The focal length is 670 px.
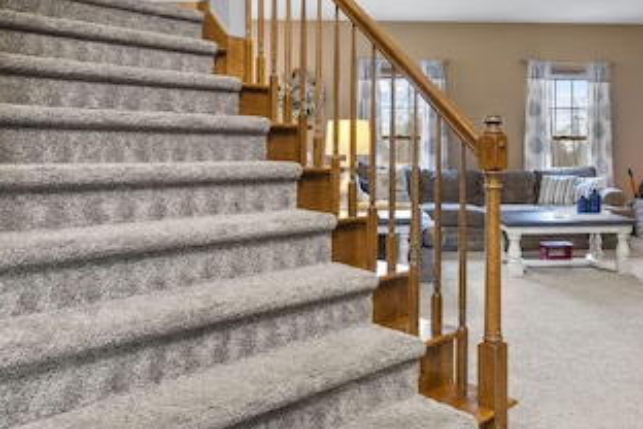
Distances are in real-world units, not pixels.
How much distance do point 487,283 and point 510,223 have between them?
3475 mm

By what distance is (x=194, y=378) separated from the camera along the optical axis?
1845 mm

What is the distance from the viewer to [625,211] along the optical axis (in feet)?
23.2

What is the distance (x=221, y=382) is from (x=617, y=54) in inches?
303

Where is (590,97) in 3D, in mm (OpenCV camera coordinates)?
(3313, -1429, 7865)

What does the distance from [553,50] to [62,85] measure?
6893 mm

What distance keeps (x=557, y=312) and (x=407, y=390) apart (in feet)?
7.84

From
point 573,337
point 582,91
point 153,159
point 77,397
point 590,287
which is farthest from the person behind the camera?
point 582,91

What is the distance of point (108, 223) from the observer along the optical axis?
215cm

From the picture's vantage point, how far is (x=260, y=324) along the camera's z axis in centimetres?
200

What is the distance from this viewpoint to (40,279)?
1807 mm

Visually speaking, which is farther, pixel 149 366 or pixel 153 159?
pixel 153 159

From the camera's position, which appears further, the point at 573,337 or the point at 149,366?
the point at 573,337

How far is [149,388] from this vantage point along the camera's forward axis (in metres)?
1.78

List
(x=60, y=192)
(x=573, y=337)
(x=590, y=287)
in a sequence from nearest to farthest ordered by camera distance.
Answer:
(x=60, y=192), (x=573, y=337), (x=590, y=287)

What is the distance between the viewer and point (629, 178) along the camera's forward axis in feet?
26.3

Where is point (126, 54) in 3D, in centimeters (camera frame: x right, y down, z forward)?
(-79, -67, 286)

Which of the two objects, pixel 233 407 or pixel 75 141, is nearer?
pixel 233 407

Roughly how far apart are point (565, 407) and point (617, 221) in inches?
121

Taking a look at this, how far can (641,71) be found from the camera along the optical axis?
7945mm

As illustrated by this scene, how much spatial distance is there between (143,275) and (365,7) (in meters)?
6.01

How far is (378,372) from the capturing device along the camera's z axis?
2025 mm

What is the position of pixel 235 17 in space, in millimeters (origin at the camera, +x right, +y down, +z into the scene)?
(-415, -982, 3361)
